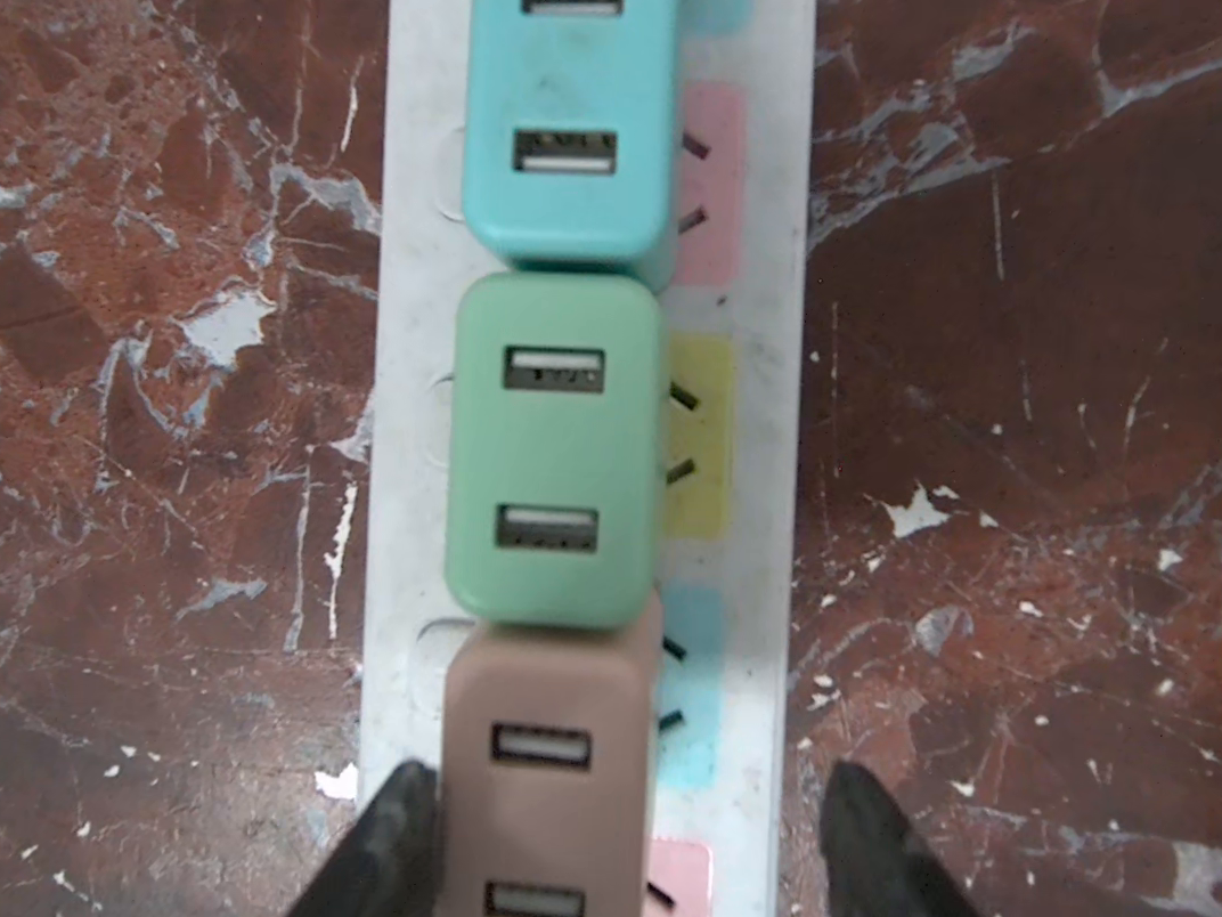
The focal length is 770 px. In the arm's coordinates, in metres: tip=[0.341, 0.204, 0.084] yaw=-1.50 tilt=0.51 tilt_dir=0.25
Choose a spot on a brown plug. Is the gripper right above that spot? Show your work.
Brown plug: pixel (540, 808)
Where the gripper would land: (612, 800)
Offset right in the image: about -0.008 m
Offset up in the image: about 0.000 m
Image right, in the arm's axes = (cos(yaw), sin(yaw)) = (cos(-1.50), sin(-1.50)) = (0.071, -0.997)
Image up, in the arm's axes = (-sin(yaw), cos(yaw)) = (0.997, 0.071)
Move = offset right * image right + offset up * image up = -0.008 * (0.071, -0.997) + 0.000 * (0.997, 0.071) = (-0.001, 0.008) m
Goal = tip + move = (0.341, 0.204) + (-0.001, 0.008) = (0.340, 0.212) m
Length of the move = sqrt((-0.001)^2 + 0.008^2) = 0.008 m
Lined up (within 0.02 m)? 0.008 < 0.02, so yes
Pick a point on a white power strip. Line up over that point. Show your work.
White power strip: pixel (413, 167)
Where the gripper would land: (612, 800)
Offset right in the image: about -0.041 m
Offset up in the image: about 0.084 m
Image right, in the arm's axes = (cos(yaw), sin(yaw)) = (cos(-1.50), sin(-1.50)) = (0.071, -0.997)
Image up, in the arm's axes = (-sin(yaw), cos(yaw)) = (0.997, 0.071)
Move = offset right * image right + offset up * image up = -0.041 * (0.071, -0.997) + 0.084 * (0.997, 0.071) = (0.081, 0.047) m
Goal = tip + move = (0.341, 0.204) + (0.081, 0.047) = (0.422, 0.251) m
Length of the move = sqrt(0.081^2 + 0.047^2) = 0.094 m
Already lined up (within 0.02 m)? 0.094 >= 0.02, so no
